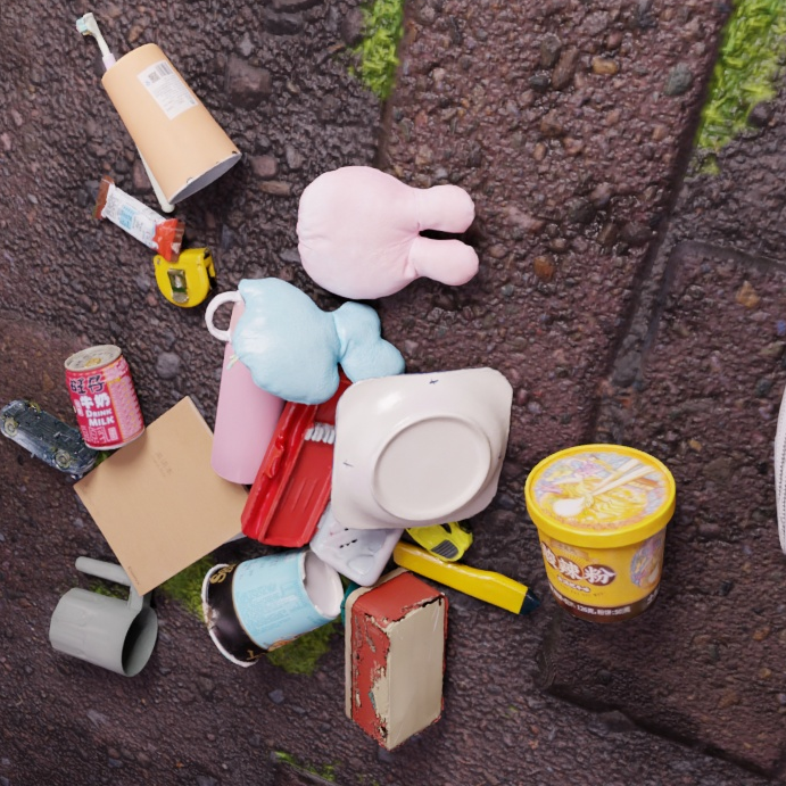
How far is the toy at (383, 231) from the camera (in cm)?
88.2
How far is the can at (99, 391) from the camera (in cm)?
108.9
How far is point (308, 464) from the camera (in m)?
0.96
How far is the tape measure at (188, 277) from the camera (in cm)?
100.4
